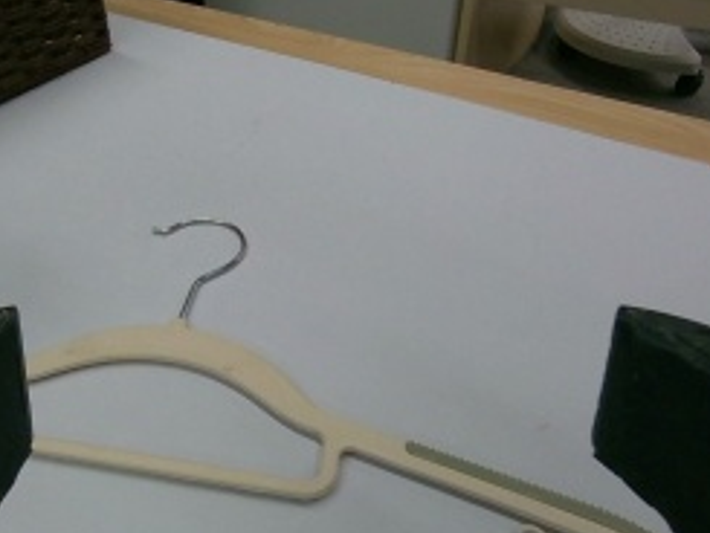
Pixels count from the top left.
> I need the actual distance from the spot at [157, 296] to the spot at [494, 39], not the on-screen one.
roughly 156.1 cm
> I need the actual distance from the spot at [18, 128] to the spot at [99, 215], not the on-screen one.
roughly 12.9 cm
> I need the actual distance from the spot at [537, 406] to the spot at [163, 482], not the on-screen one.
roughly 14.2 cm
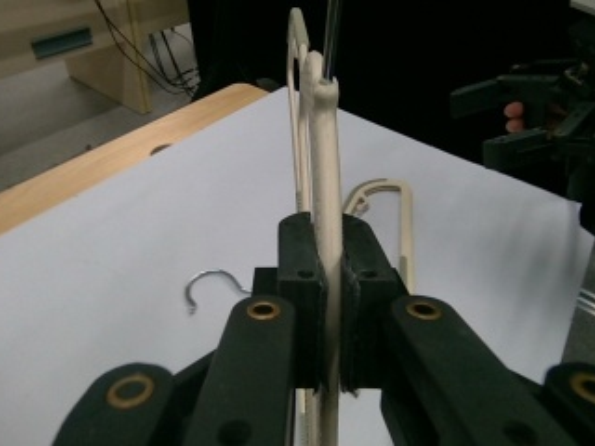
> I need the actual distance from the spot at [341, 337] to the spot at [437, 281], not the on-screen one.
roughly 35.2 cm
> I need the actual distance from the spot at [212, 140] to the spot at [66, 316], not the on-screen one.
roughly 30.3 cm
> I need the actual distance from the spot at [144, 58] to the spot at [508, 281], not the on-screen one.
roughly 161.5 cm
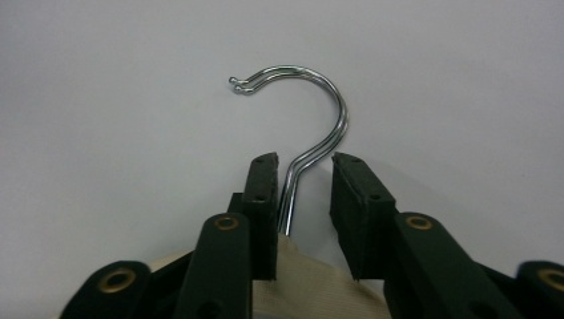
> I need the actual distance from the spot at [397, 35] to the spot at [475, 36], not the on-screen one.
roughly 3.8 cm
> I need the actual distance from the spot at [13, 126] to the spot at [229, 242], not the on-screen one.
roughly 13.2 cm
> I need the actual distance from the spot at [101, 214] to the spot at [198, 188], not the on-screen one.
roughly 3.8 cm
